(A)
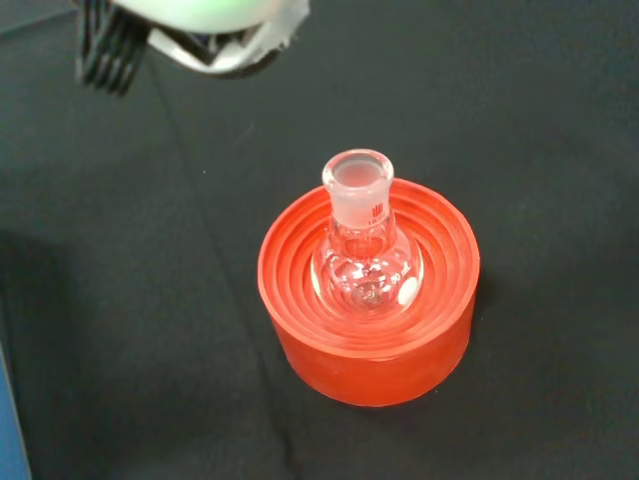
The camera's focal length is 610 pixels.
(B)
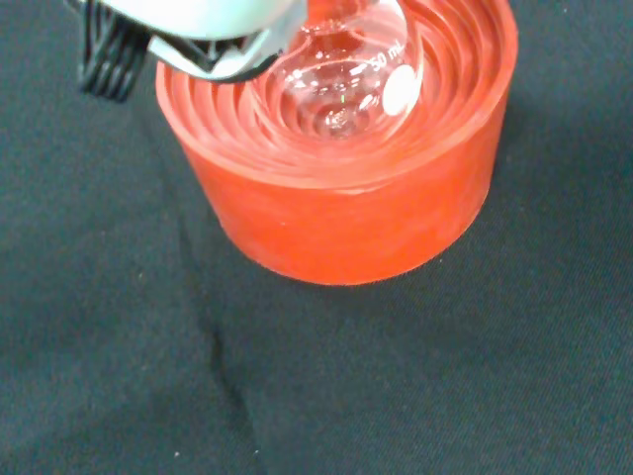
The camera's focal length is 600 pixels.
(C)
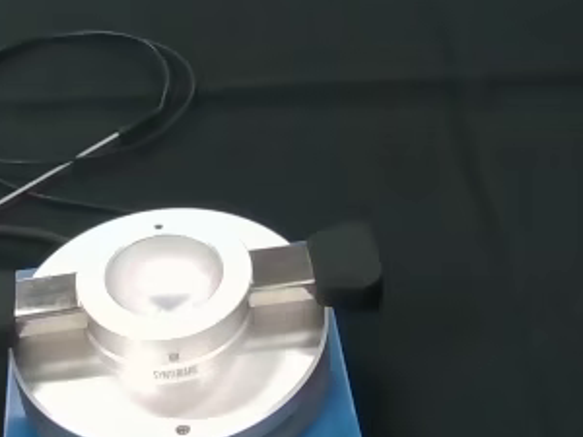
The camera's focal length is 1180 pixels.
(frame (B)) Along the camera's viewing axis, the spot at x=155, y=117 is 0.22 meters out.
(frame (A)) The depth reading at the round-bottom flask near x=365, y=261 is 0.25 meters.
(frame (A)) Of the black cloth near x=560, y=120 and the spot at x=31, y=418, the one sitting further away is the black cloth near x=560, y=120.
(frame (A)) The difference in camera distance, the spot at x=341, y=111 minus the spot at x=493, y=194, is 0.06 meters.
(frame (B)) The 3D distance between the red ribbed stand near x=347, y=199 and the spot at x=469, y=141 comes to 0.03 meters.
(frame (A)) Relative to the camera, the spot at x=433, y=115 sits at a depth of 0.38 meters.
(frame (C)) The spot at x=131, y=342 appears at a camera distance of 0.50 meters.
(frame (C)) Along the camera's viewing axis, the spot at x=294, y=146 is 0.76 meters out.
